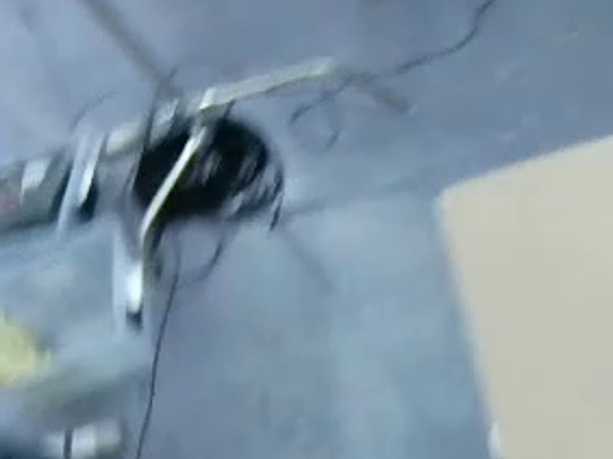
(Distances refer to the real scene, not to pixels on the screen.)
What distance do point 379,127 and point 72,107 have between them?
1136 mm

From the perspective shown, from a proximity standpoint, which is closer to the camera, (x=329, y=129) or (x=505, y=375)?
(x=505, y=375)

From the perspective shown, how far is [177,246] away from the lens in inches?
77.79

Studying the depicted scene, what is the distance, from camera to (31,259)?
1944mm

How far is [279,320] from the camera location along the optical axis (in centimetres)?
172.3

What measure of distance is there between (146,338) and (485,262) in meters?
1.33

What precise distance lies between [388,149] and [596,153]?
1269 millimetres

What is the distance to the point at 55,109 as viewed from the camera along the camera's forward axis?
2.56 meters

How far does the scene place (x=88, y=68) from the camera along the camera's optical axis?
2.61m

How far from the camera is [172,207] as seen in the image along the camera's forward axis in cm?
200.7

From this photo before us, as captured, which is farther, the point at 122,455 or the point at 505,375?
the point at 122,455

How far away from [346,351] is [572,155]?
106.8 centimetres

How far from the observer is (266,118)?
6.839 ft

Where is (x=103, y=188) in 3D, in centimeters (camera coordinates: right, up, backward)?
(-58.6, 12.8, -223.2)

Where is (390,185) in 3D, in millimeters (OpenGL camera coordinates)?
(189, 101, -1796)

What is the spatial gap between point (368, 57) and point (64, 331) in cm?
105.7

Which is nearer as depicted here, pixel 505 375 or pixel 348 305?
pixel 505 375

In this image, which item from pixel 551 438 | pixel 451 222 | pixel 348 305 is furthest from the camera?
pixel 348 305

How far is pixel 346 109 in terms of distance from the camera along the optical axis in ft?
6.50

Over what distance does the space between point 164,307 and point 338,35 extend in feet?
2.89

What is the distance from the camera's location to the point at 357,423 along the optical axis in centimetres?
151.4

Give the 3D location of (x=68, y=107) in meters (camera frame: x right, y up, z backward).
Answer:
(-0.786, 0.416, -2.525)

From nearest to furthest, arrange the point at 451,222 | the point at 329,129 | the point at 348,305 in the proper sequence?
the point at 451,222, the point at 348,305, the point at 329,129
